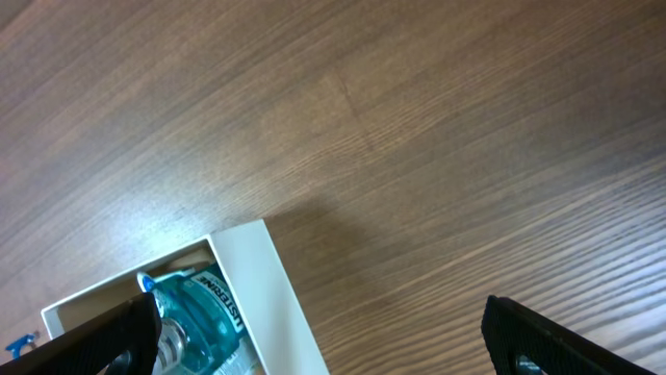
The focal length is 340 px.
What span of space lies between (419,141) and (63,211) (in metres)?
0.43

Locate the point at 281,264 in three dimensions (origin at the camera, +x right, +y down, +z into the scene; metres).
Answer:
(-0.051, 0.082, 0.355)

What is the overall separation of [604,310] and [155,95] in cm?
49.7

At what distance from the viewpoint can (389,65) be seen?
32.7 cm

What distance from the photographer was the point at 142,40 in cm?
38.6

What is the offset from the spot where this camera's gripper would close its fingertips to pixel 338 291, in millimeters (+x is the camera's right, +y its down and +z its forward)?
(9, 72, 248)

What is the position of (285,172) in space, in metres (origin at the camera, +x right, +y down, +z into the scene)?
(-0.046, -0.014, 0.352)

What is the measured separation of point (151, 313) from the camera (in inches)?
3.54

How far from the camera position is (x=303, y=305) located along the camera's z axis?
0.35 m

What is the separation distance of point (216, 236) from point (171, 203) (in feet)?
0.48

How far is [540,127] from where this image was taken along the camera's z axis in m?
0.30

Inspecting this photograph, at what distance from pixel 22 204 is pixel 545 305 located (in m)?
0.61

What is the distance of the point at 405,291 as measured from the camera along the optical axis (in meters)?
0.33

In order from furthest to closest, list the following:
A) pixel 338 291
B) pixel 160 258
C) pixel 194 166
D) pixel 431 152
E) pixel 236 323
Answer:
1. pixel 194 166
2. pixel 338 291
3. pixel 431 152
4. pixel 160 258
5. pixel 236 323

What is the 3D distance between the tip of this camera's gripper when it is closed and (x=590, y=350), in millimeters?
59

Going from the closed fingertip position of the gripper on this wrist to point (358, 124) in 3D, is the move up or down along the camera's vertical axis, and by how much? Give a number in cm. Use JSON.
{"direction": "up", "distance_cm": 9.6}

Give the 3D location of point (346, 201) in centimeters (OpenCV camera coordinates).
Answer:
(1.6, 1.5, 33.9)

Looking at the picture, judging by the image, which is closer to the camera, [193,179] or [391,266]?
[391,266]

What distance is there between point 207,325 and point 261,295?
2.45 inches

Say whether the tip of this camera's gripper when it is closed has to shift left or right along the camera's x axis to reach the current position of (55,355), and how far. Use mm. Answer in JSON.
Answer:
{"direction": "left", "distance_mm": 48}

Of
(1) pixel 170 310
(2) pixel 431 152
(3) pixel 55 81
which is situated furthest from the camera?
(3) pixel 55 81

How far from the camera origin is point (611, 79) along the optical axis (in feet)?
0.94

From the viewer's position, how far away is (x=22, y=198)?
42.9 centimetres

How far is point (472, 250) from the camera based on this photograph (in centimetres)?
31.5

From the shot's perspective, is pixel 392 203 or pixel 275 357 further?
pixel 392 203

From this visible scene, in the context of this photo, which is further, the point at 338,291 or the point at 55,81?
the point at 55,81

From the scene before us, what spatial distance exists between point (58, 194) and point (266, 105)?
0.964 ft
